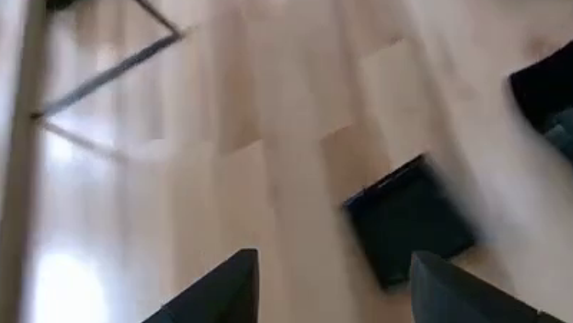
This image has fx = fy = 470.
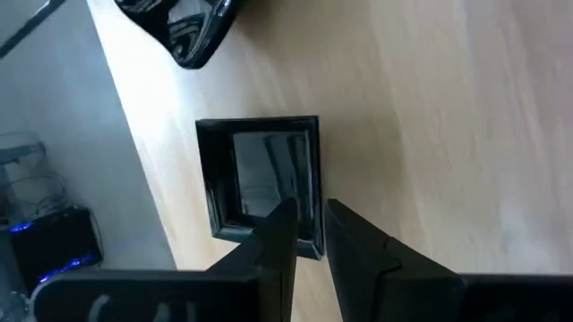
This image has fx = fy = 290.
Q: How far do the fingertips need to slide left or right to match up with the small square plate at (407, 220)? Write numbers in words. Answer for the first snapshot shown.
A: Two inches to the right
